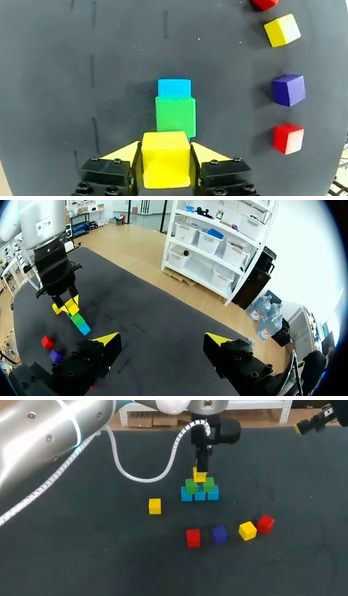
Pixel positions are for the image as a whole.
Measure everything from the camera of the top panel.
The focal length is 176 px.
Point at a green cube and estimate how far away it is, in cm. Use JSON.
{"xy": [176, 114], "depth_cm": 13.0}
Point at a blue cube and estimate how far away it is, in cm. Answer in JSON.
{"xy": [174, 87], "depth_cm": 15.8}
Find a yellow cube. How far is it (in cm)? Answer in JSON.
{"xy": [165, 158], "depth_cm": 10.0}
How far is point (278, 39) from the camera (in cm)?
17.2
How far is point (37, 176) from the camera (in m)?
0.19
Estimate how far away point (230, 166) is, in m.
0.07
